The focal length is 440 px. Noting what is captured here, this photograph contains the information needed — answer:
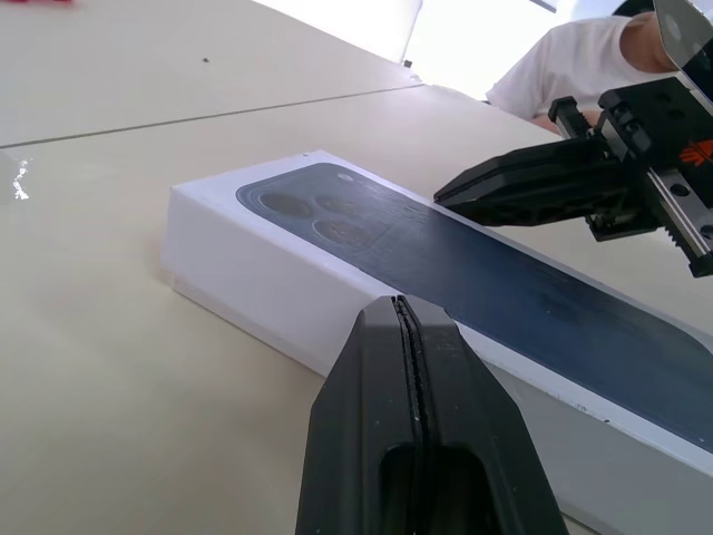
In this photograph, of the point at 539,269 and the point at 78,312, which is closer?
the point at 78,312

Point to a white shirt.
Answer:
(557, 66)

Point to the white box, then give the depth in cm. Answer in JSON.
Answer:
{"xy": [255, 295], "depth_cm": 12.6}

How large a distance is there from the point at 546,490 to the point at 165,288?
0.123 m

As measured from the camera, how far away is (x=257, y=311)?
0.128 meters

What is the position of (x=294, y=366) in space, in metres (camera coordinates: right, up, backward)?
(-0.019, -0.029, -0.130)

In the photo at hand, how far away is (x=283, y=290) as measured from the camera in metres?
0.122

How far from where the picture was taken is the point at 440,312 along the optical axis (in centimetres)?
8.7

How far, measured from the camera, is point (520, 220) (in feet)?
0.623

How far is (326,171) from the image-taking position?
7.05 inches

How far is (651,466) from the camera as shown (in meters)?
0.103

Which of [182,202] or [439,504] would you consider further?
[182,202]

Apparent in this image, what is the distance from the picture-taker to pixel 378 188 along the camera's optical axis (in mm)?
181

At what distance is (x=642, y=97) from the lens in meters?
0.171

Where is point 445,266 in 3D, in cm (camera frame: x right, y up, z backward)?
(2.8, 0.1, -14.1)

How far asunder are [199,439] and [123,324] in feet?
0.141

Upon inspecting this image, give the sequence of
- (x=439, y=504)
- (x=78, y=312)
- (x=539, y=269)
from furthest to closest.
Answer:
(x=539, y=269), (x=78, y=312), (x=439, y=504)

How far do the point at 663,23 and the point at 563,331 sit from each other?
12.1 centimetres

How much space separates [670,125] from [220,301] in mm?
173
